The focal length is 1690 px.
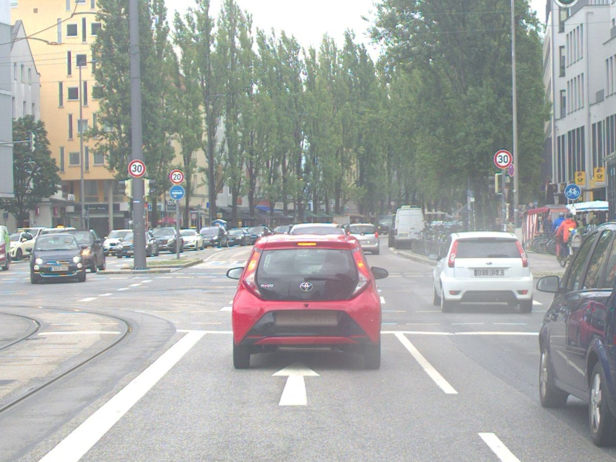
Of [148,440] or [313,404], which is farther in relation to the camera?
[313,404]

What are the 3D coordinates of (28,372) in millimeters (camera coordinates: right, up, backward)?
(-2918, -1468, -17679)

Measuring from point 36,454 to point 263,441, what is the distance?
1.66m

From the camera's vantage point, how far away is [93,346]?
2161cm

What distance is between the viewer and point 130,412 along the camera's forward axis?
45.5 feet

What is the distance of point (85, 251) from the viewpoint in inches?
2008

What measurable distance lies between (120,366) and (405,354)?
378 centimetres

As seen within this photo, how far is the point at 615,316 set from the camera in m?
11.6

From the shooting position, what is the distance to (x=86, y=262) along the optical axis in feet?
167

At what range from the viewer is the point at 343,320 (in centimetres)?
1744

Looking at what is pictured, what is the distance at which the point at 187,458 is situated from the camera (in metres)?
11.2

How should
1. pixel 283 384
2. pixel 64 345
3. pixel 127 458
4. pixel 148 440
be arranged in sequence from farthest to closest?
pixel 64 345
pixel 283 384
pixel 148 440
pixel 127 458

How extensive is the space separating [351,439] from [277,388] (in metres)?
3.84

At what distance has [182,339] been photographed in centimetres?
2244

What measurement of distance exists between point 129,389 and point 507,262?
49.2ft

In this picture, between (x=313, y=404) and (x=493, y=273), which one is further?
(x=493, y=273)

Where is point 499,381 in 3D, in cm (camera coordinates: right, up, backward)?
(192, -150, -1692)

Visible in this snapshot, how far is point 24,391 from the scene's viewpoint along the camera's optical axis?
51.6 feet

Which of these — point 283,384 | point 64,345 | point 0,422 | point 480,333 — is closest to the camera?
point 0,422

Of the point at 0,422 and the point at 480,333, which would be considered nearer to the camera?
the point at 0,422

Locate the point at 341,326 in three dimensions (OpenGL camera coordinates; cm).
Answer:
(35, -98, -1743)

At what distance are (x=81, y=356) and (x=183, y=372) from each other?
8.20 ft

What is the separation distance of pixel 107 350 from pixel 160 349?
67 centimetres
